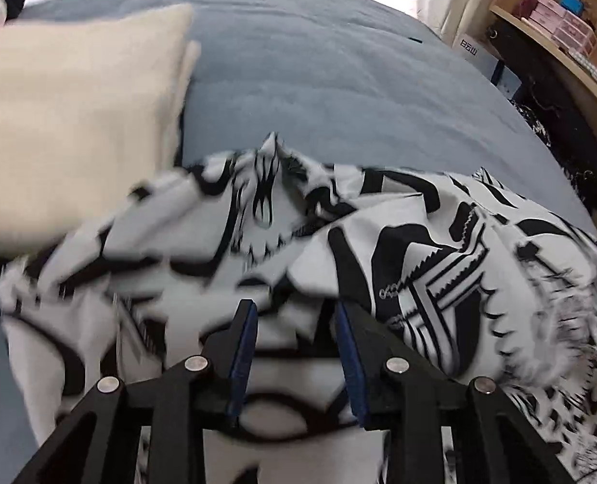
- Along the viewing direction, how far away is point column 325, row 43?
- 39.4 cm
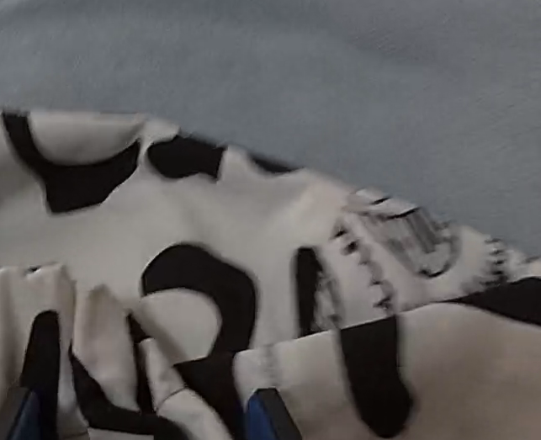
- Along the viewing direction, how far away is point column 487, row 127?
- 16.1 cm
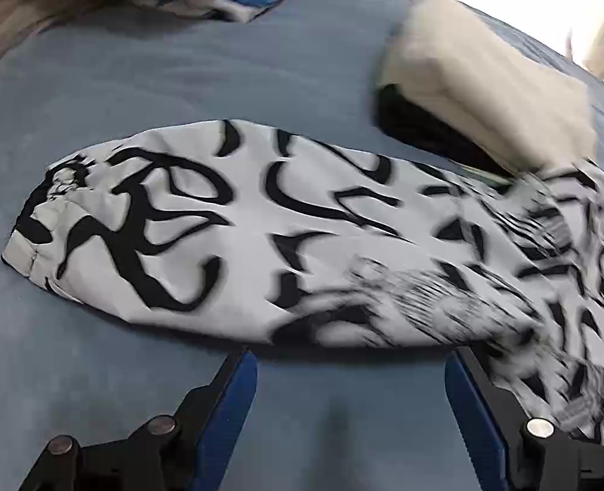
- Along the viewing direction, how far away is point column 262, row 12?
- 51.2 cm
